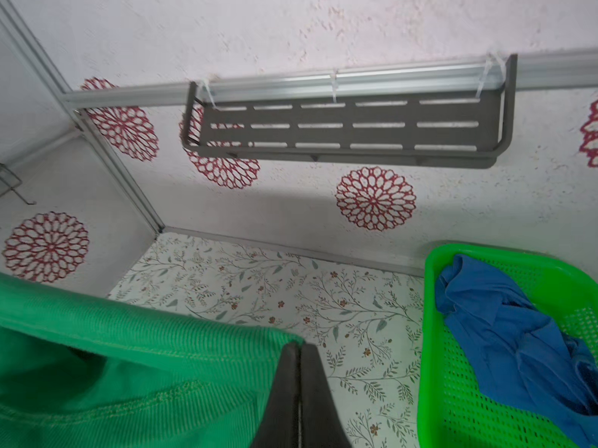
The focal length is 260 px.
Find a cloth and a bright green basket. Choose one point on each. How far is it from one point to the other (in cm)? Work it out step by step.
Cloth: at (535, 368), depth ≈ 39.9 cm
Bright green basket: at (461, 418), depth ≈ 40.5 cm
Gap across the image ≈ 13.7 cm
Depth gap = 40.5 - 39.9 = 0.6 cm
Distance = sqrt(gap across the image^2 + depth gap^2) = sqrt(13.7^2 + 0.6^2) = 13.7 cm
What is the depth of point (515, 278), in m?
0.494
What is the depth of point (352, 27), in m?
0.358
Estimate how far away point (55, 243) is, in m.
0.651
